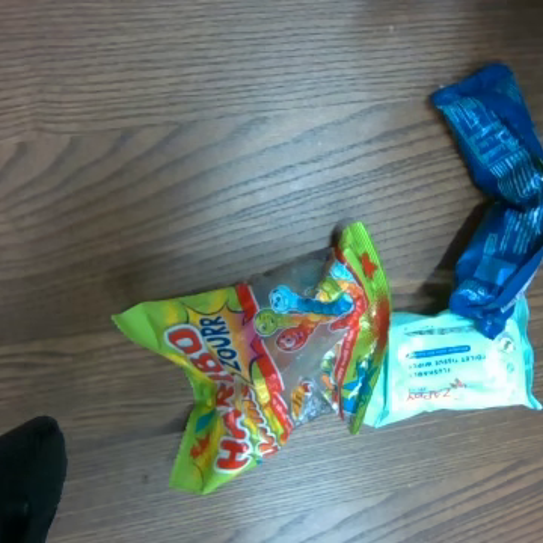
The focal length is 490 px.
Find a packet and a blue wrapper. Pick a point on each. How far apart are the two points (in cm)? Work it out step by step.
Packet: pixel (453, 370), depth ≈ 33.2 cm
Blue wrapper: pixel (483, 107), depth ≈ 31.6 cm
Difference across the image ≈ 17.4 cm
Depth difference = 33.2 - 31.6 = 1.6 cm
Total distance = √(difference across the image² + depth difference²) = √(17.4² + 1.6²) = 17.5 cm
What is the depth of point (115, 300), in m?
0.32
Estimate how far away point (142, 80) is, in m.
0.30
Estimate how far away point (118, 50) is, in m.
0.30
